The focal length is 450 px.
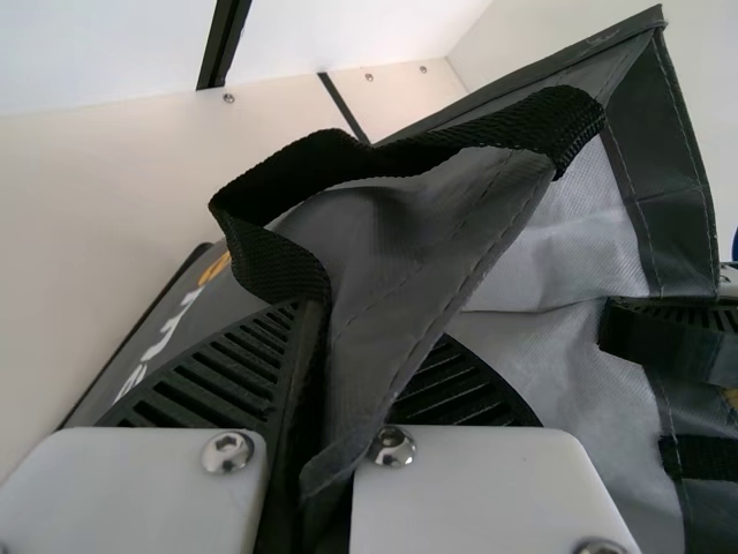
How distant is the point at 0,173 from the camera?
43.5 centimetres

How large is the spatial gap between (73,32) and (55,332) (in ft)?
0.900

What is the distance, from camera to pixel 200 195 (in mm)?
527

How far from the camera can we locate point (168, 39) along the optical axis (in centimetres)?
47.2

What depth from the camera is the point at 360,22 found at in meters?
0.614

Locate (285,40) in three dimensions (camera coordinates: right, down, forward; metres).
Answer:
(-0.107, -0.293, 0.573)

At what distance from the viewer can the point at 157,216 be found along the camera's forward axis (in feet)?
1.624

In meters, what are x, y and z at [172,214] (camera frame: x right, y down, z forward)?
(-0.221, -0.063, 0.504)

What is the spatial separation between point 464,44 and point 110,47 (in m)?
0.596

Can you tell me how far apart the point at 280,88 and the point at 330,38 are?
0.098 meters

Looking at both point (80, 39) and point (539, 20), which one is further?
point (539, 20)

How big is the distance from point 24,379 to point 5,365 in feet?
0.064

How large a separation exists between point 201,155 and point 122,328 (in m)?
0.230

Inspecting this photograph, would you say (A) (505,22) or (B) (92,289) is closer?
(B) (92,289)

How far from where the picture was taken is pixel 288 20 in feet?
1.758

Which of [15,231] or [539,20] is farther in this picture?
[539,20]

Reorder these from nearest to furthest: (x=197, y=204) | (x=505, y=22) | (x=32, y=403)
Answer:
(x=32, y=403) < (x=197, y=204) < (x=505, y=22)

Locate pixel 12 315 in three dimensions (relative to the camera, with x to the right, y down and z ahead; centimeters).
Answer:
(-31.8, 4.1, 39.7)

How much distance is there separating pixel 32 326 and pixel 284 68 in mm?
448

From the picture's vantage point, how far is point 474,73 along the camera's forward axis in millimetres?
813

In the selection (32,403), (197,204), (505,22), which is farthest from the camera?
(505,22)

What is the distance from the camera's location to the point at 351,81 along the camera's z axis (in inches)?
28.36

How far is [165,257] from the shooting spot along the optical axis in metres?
0.481
